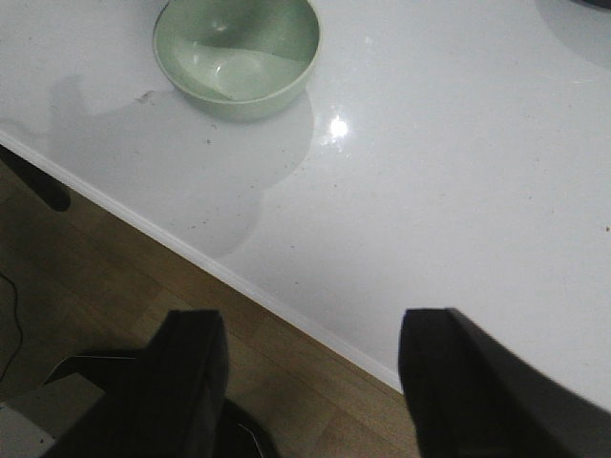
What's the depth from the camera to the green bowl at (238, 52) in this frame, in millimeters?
Close to 441 millimeters.
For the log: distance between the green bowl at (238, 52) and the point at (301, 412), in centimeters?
Close to 84.7 centimeters.
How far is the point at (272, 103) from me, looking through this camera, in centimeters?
Roughly 36.2 centimeters from the viewpoint.
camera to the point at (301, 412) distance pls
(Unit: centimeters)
The camera is 105.0 centimeters from the point at (301, 412).
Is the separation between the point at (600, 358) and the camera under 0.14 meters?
no
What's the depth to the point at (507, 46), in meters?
The camera is 0.451 meters from the point at (507, 46).
